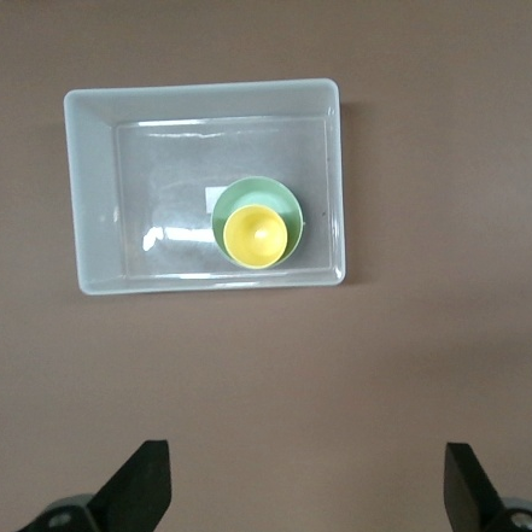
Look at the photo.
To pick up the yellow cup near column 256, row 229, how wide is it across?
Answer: 7.7 centimetres
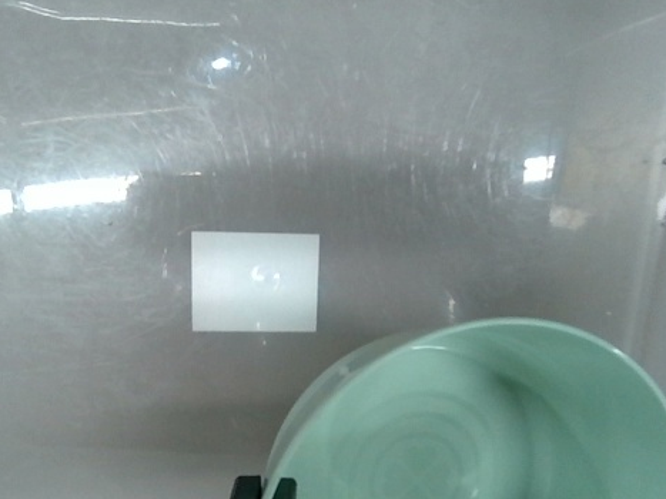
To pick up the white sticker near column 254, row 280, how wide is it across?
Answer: 4.5 centimetres
